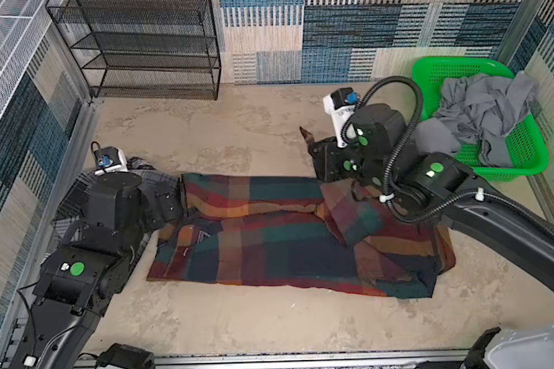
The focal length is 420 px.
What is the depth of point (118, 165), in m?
0.631
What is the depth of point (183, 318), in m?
0.840
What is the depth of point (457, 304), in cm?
85.1
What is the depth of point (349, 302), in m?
0.852
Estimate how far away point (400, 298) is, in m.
0.847
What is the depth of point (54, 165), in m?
1.094
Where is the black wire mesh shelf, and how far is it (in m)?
(134, 35), 1.130 m
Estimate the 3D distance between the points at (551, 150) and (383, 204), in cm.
68.9
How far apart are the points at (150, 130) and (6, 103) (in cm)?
44.1
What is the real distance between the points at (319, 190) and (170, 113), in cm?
57.7
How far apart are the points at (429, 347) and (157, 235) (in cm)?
60.0
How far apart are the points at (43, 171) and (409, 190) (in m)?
0.895
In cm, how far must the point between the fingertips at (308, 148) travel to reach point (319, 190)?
7.9
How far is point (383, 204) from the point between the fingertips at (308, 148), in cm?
23.5
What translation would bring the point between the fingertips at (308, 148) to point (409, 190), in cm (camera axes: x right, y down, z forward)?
11.2, 4.4, -22.9
